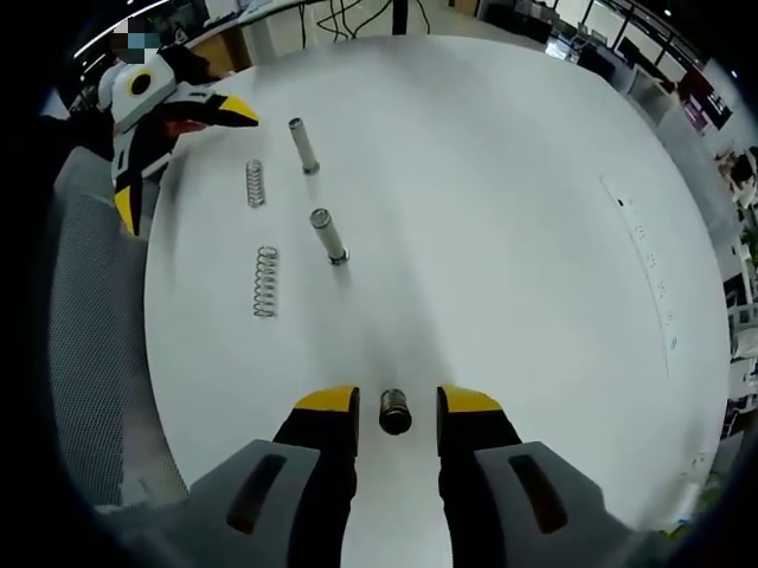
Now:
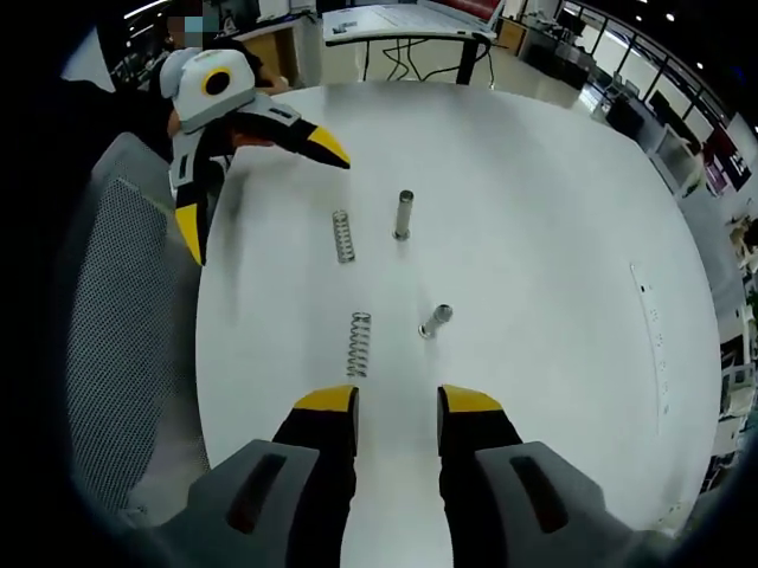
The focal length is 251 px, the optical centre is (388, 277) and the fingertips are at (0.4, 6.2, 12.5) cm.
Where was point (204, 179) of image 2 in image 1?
[138, 165]
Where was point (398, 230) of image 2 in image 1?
[306, 164]
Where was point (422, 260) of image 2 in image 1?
[344, 196]
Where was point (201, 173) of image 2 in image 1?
[136, 161]
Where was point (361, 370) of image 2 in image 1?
[268, 308]
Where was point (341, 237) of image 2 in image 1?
[253, 184]
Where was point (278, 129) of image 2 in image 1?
[198, 108]
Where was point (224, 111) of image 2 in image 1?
[151, 106]
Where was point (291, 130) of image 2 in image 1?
[207, 106]
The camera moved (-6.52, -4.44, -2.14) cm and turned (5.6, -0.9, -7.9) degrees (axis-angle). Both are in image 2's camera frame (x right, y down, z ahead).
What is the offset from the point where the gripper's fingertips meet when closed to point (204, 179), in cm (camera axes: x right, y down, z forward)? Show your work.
Same point in image 1: (138, 165)
Lens distortion: too large to triangulate
Depth ≈ 15.6 cm
Right of the camera ≈ -15.5 cm
Down from the camera ≈ -8.2 cm
Offset = (right, down, depth) − fingertips = (-15.5, -8.2, 15.6) − (0.4, 6.2, 12.5) = (-15.9, -14.4, 3.1) cm
If I closed now, would that point be between the fingertips? no
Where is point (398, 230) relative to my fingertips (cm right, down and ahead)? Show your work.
Same point in image 1: (306, 164)
Lens distortion: too large to triangulate
Depth ≈ 22.9 cm
Right of the camera = (x − centre x) × depth / focal length = (398 − 388) × 22.9 / 251 = 0.9 cm
Down from the camera = (y − centre y) × depth / focal length = (230 − 277) × 22.9 / 251 = -4.3 cm
Offset = (right, down, depth) − fingertips = (0.9, -4.3, 22.9) − (0.4, 6.2, 12.5) = (0.5, -10.5, 10.4) cm
If I closed now, would that point be between the fingertips? no
